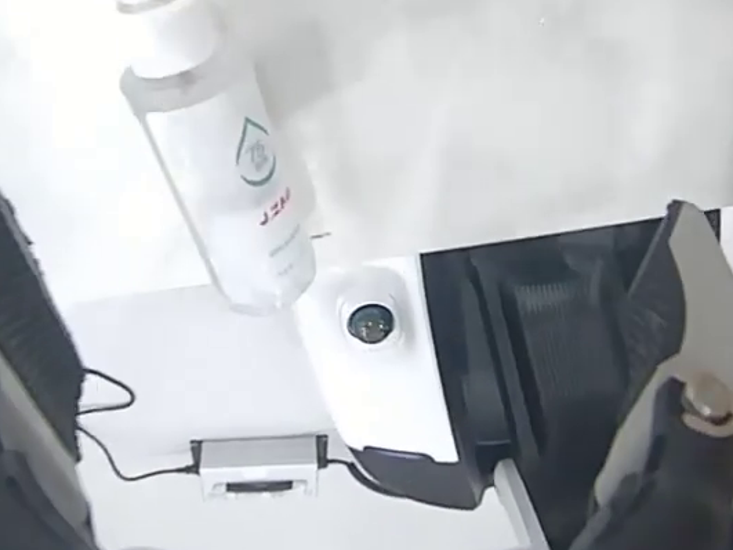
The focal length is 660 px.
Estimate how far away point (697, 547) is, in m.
0.070
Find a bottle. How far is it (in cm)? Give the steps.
Location: (192, 91)
Edge pixels: (142, 125), (256, 78)
Size in pixels = √((256 − 142)² + (125 − 78)²) = 123 px
Real size ≈ 3.7 cm
Depth = focal length × real size / size in pixels = 660 × 3.7 / 123 = 19.9 cm
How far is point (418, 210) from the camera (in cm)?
26.8
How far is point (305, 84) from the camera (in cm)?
23.2
